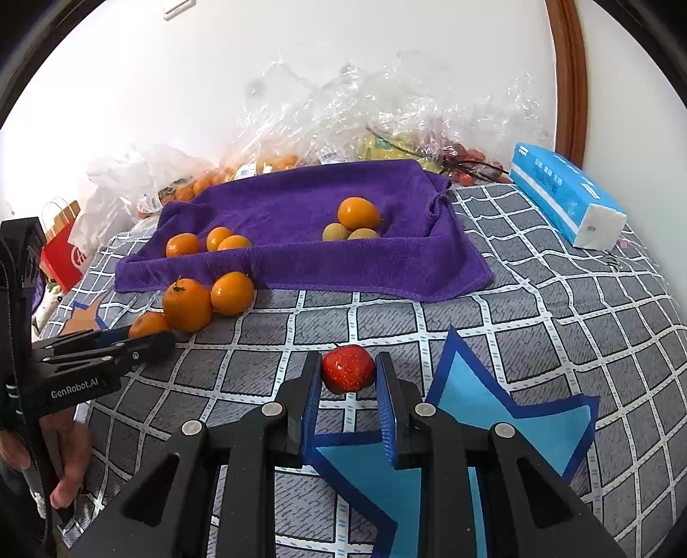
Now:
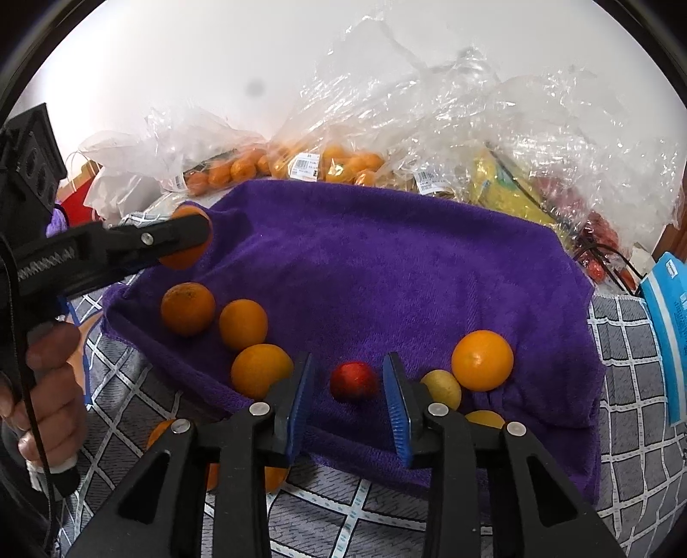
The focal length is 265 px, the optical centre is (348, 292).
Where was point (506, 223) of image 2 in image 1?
[379, 164]
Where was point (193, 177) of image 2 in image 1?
[165, 198]
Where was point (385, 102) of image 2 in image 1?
[295, 118]
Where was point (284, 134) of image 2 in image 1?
[228, 158]
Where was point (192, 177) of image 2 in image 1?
[164, 197]
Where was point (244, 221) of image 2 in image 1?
[211, 210]
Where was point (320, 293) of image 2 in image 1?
[266, 226]
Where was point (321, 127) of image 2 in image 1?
[254, 145]
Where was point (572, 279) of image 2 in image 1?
[423, 174]
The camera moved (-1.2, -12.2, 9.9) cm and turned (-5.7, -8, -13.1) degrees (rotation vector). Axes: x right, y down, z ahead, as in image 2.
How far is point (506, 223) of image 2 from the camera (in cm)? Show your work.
Match in image 1: (379, 164)
Lens distortion: too large to triangulate
Depth by eye ≈ 19.3 cm
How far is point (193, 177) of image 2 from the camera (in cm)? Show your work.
Match in image 1: (165, 198)
Lens distortion: too large to triangulate
Depth by eye ≈ 32.3 cm
